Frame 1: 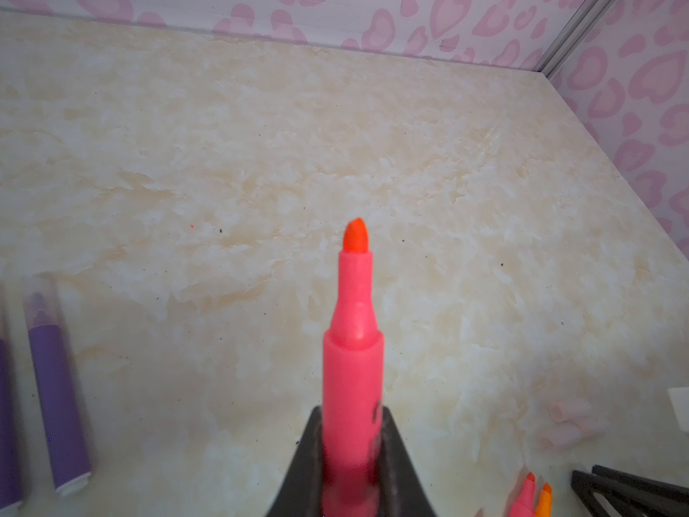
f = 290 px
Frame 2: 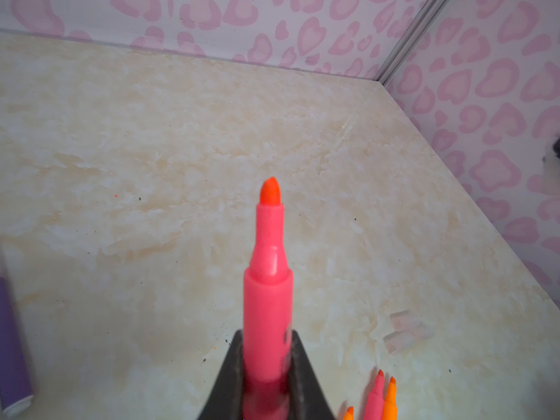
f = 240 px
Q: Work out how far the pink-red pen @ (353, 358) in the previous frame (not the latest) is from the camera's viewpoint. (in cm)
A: 6.4 centimeters
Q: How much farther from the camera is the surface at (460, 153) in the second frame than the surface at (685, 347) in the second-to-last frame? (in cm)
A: 26.7 centimeters
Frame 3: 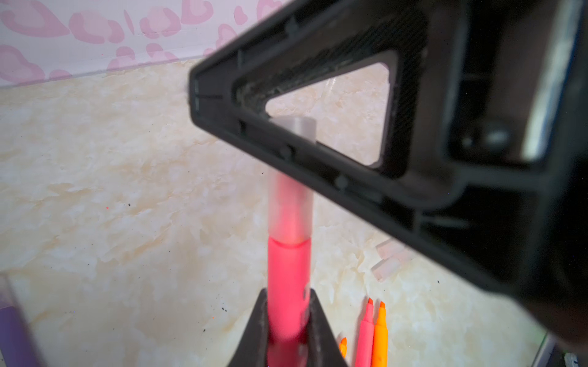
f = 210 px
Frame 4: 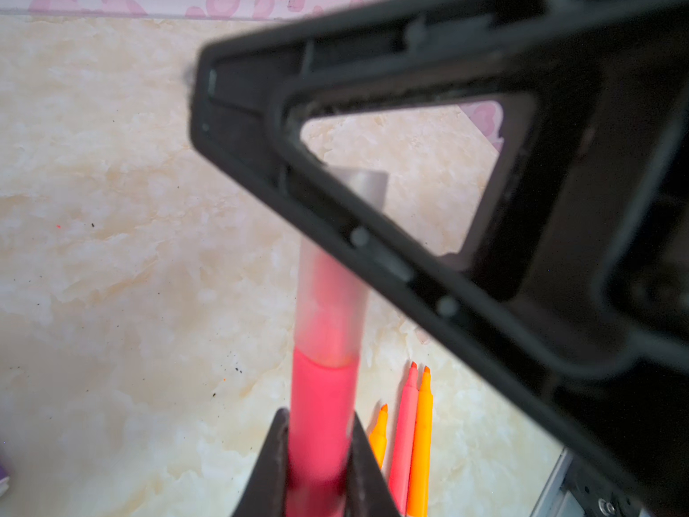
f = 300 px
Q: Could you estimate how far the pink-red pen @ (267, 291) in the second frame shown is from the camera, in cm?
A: 6.4 centimeters
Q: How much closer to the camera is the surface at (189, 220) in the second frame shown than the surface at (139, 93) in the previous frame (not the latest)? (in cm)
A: 10.2 centimeters
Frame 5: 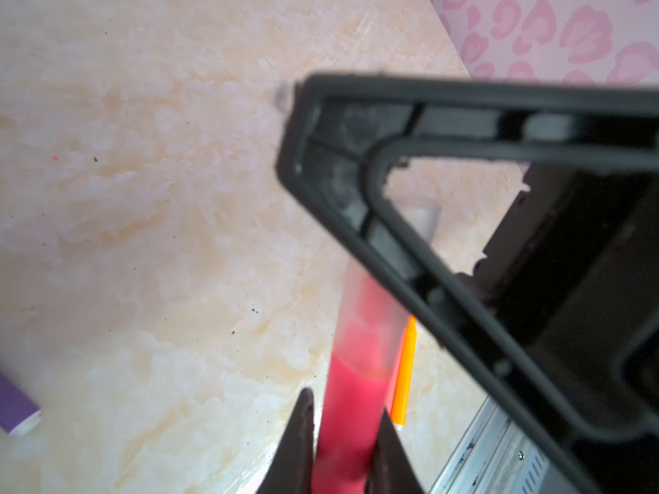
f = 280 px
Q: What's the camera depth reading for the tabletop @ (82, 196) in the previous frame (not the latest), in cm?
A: 25.0 centimeters
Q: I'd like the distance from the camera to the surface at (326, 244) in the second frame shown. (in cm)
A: 33.8 centimeters
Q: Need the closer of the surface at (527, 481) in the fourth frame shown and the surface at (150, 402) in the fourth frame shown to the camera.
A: the surface at (150, 402) in the fourth frame shown
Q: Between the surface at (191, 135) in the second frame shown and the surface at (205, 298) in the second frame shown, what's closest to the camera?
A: the surface at (205, 298) in the second frame shown
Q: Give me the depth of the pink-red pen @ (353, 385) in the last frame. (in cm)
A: 6.4 centimeters
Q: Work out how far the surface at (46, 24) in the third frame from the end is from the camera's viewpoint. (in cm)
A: 33.5 centimeters
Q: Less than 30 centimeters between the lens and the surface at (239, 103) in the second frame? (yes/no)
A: no
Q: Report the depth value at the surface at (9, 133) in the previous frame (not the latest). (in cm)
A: 24.6 centimeters
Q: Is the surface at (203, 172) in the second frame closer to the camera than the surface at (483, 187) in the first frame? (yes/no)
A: yes
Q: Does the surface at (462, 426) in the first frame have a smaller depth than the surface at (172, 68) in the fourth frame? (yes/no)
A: yes
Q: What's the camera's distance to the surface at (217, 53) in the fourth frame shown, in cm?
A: 4.3 centimeters
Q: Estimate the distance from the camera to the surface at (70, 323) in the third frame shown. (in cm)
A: 20.2 centimeters
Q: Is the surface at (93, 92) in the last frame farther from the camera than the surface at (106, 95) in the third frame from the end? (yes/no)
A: no
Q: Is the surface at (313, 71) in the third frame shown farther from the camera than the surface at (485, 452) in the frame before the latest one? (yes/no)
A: no
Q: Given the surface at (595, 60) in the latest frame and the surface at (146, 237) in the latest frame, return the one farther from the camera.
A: the surface at (595, 60) in the latest frame
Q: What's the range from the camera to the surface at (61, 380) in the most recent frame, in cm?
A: 19.2 centimeters
